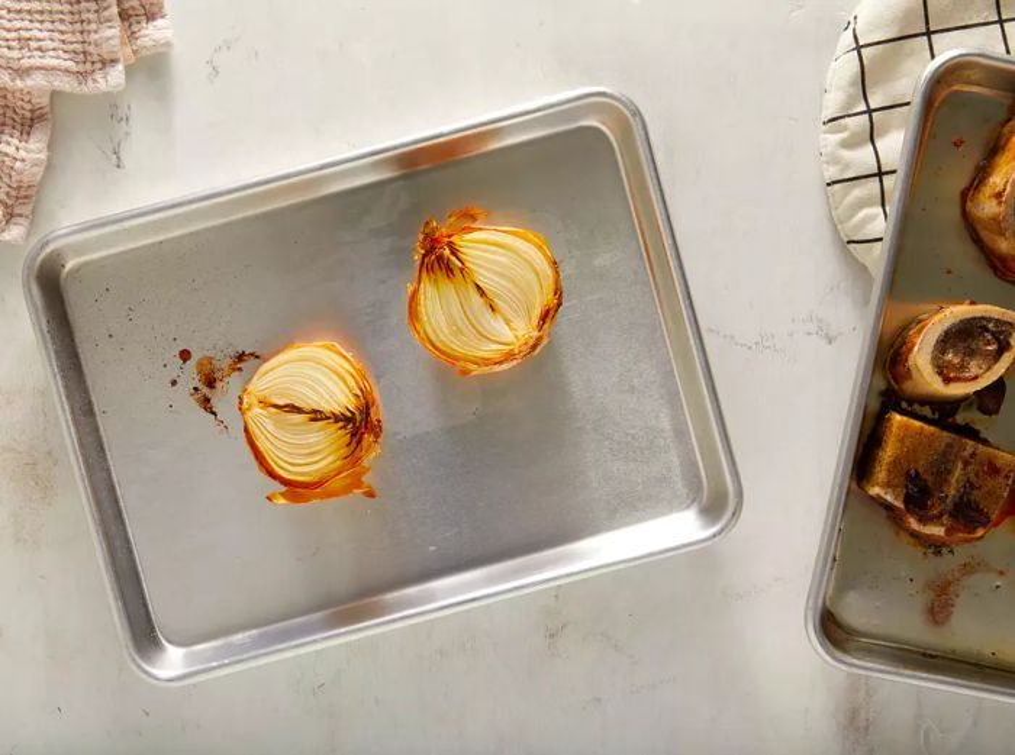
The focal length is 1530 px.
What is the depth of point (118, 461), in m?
0.83
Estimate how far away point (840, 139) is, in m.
0.83
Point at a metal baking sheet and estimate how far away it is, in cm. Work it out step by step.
Pixel: (442, 438)
Endpoints: (77, 455), (692, 328)
Size in pixels = sqrt((692 - 77)**2 + (455 - 328)**2) = 628 px
Physical size ~ 33.9 cm
Distance from the camera = focal length * physical size / size in pixels = 1530 * 33.9 / 628 = 82.6 cm
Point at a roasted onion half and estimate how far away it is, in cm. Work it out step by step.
Pixel: (482, 293)
Endpoints: (453, 212), (509, 365)
Size in pixels = sqrt((509 - 453)**2 + (365 - 212)**2) = 163 px
Physical size ~ 8.6 cm
Distance from the camera = focal length * physical size / size in pixels = 1530 * 8.6 / 163 = 80.7 cm
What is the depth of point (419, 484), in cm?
82.8
